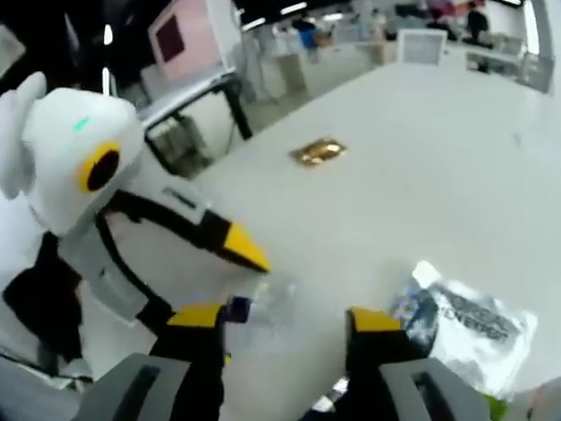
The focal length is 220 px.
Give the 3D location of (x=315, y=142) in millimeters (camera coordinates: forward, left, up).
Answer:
(318, -52, 100)

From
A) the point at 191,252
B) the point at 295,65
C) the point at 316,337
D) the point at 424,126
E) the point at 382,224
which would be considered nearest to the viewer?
the point at 316,337

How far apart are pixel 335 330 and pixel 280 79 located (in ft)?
11.687

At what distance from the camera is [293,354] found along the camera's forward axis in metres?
0.125

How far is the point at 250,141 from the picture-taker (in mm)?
401

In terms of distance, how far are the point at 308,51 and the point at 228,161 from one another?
2.564 metres

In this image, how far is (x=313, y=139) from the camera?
1.084 ft

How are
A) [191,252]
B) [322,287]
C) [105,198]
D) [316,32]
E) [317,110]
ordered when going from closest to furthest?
[105,198]
[322,287]
[191,252]
[317,110]
[316,32]

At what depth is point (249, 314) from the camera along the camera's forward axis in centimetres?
15.6

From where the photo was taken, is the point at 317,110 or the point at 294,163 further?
the point at 317,110

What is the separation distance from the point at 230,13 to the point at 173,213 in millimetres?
3982

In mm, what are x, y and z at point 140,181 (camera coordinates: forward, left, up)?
(131, 95, 19)

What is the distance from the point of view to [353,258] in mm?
165

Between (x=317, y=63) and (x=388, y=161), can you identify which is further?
(x=317, y=63)

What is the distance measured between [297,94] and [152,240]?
3409mm

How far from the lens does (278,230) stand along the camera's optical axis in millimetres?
213

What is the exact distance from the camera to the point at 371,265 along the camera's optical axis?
6.12 inches

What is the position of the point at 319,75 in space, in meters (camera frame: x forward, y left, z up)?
(2.326, -0.475, 1.614)

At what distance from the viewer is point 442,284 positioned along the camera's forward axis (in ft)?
0.392

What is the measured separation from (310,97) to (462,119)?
2.903m

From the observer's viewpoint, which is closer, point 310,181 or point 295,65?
point 310,181

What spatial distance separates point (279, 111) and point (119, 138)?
297.9 centimetres

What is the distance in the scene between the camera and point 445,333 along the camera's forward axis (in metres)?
0.096
